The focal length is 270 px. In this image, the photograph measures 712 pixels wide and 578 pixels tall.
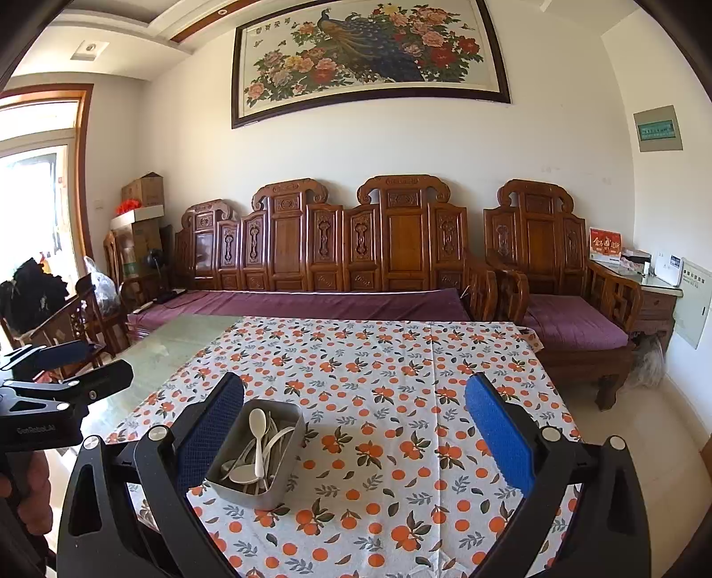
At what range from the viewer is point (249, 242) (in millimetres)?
1697

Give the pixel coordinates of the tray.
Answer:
[232, 487]

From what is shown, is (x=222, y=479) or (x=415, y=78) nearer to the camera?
(x=222, y=479)

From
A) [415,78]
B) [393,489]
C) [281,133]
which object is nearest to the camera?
[393,489]

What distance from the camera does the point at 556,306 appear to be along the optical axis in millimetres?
1103

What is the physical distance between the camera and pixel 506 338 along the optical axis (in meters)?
0.731

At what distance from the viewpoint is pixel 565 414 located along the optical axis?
411 mm

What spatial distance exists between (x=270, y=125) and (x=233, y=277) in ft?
3.518

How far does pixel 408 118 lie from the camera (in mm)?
1314

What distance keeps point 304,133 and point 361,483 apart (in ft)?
5.770

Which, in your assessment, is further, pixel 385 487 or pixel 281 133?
pixel 281 133

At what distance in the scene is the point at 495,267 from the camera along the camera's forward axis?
1.046m

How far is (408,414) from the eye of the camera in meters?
0.505

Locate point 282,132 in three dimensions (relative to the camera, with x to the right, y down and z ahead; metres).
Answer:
(-0.461, -1.079, 1.486)

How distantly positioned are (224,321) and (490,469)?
984mm

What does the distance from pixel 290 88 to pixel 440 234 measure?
1.346 metres

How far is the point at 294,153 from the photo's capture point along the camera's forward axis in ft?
4.996

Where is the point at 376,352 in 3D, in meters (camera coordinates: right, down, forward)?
(0.060, 0.143, 0.734)
